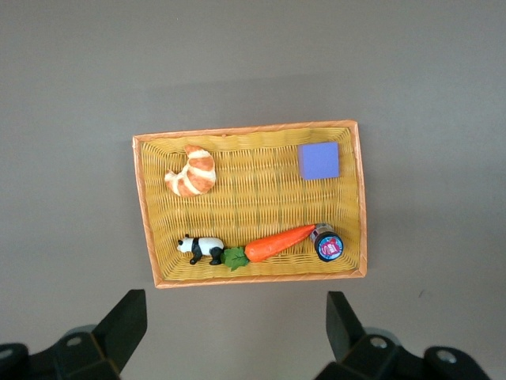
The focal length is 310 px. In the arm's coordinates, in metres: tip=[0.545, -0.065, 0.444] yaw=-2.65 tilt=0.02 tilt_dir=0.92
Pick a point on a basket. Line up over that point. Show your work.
Basket: pixel (261, 198)
Going straight down, the gripper lands at: (255, 202)
Gap right in the image ≈ 0.011 m
Gap up in the image ≈ 0.009 m
Image right, in the arm's axes = (cos(yaw), sin(yaw)) = (cos(-2.65), sin(-2.65)) = (-0.882, -0.472)
Image up, in the arm's axes = (-sin(yaw), cos(yaw)) = (0.472, -0.882)
Move = gap right × image right + gap up × image up = 0.011 × (-0.882, -0.472) + 0.009 × (0.472, -0.882) = (-0.005, -0.013) m
Goal = tip + move = (0.545, -0.065) + (-0.005, -0.013) = (0.540, -0.078) m
Distance to move = √((-0.005)² + (-0.013)²) = 0.014 m
Lined up before moving (within 0.02 m)? 0.014 < 0.02, so yes
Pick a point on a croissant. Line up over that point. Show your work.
Croissant: pixel (195, 180)
Going straight down, the gripper lands at: (255, 202)
Gap right in the image ≈ -0.107 m
Gap up in the image ≈ 0.050 m
Image right, in the arm's axes = (cos(yaw), sin(yaw)) = (cos(-2.65), sin(-2.65)) = (-0.882, -0.472)
Image up, in the arm's axes = (-sin(yaw), cos(yaw)) = (0.472, -0.882)
Move = gap right × image right + gap up × image up = -0.107 × (-0.882, -0.472) + 0.050 × (0.472, -0.882) = (0.118, 0.006) m
Goal = tip + move = (0.545, -0.065) + (0.118, 0.006) = (0.663, -0.059) m
Distance to move = √(0.118² + 0.006²) = 0.118 m
Lined up before moving (within 0.02 m)? 0.118 ≥ 0.02, so no
